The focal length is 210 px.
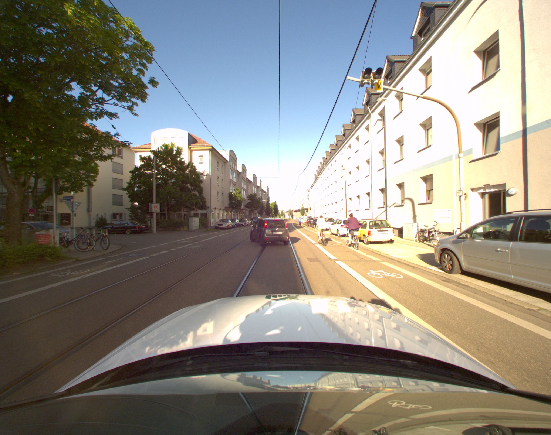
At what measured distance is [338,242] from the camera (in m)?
13.0

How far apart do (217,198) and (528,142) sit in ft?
121

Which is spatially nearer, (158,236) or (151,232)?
(158,236)

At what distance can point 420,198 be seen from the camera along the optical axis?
39.2 feet

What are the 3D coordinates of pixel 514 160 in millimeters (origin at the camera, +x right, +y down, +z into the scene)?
(8185, -1910, 7176)

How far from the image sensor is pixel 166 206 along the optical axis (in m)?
27.9

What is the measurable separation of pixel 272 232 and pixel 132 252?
6.62 meters

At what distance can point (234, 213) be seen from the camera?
163ft

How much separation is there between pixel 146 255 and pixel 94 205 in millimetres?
32254

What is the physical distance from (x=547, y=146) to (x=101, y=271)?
545 inches

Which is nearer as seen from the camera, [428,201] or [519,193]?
[519,193]

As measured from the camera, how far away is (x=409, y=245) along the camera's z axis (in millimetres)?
10421

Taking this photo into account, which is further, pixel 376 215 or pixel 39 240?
pixel 376 215

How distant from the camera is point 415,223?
11.9 meters

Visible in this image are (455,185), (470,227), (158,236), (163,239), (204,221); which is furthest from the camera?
(204,221)

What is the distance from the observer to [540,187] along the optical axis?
20.9ft

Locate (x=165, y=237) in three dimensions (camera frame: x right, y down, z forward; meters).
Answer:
(-9.09, 1.70, 16.39)

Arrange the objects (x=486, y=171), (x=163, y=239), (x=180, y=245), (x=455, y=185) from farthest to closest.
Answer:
(x=163, y=239) > (x=180, y=245) > (x=455, y=185) > (x=486, y=171)

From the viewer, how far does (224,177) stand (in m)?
41.4

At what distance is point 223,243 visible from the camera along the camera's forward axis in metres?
12.3

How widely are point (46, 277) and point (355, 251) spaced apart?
34.6 feet

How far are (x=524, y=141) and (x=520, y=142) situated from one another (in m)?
0.14

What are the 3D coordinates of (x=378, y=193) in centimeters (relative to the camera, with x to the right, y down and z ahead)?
(820, -187, 1696)
